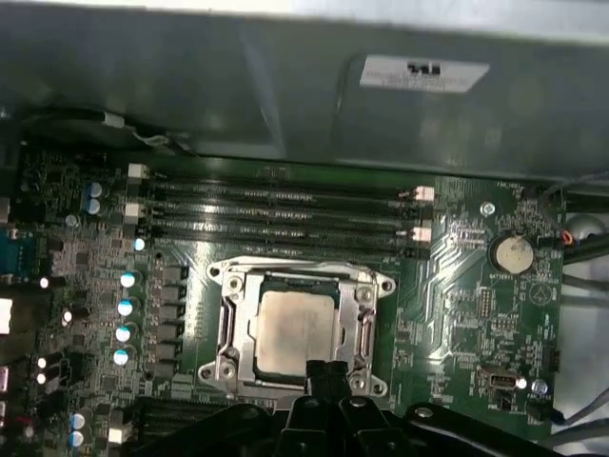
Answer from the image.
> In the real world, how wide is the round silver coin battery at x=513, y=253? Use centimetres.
2 cm
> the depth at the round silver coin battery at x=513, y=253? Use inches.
8 in
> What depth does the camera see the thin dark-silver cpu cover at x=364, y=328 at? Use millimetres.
199 mm
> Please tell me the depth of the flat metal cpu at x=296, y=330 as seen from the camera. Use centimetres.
20 cm
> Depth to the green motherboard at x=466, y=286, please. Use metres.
0.20 m
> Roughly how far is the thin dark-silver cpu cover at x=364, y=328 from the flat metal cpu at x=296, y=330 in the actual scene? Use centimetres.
4 cm
